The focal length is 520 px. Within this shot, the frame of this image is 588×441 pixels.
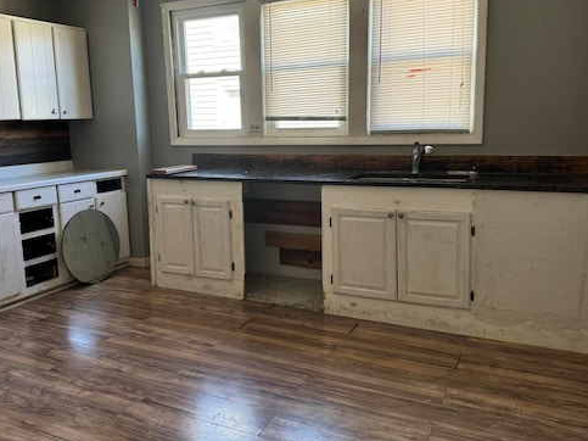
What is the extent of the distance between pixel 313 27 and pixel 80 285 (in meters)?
2.78

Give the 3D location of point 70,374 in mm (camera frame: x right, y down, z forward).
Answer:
(-1188, 816, 2748)

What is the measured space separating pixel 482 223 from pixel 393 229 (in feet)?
1.67

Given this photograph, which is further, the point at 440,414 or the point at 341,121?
the point at 341,121

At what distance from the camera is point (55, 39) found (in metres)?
4.35

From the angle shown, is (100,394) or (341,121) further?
(341,121)

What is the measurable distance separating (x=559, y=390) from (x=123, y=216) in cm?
359

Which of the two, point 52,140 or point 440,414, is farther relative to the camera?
point 52,140

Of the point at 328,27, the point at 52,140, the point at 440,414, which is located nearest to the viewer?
the point at 440,414

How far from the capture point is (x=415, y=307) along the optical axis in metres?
3.31

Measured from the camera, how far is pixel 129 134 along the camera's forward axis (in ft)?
15.1

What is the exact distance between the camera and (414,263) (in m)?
3.25

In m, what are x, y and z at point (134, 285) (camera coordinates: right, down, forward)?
(-1.30, 0.53, 4.22)

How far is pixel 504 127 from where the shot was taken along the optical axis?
3529 mm

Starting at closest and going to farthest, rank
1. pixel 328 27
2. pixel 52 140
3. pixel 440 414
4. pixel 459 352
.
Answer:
1. pixel 440 414
2. pixel 459 352
3. pixel 328 27
4. pixel 52 140

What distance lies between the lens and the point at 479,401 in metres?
2.49

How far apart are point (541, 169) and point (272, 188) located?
1.96 metres

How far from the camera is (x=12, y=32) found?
13.1 feet

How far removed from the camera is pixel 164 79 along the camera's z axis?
4.59 m

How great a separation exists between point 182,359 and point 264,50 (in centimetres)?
248

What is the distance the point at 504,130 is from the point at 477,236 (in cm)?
89

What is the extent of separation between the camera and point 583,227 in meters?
2.86

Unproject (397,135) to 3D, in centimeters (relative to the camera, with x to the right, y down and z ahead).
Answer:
(75, -61, 383)
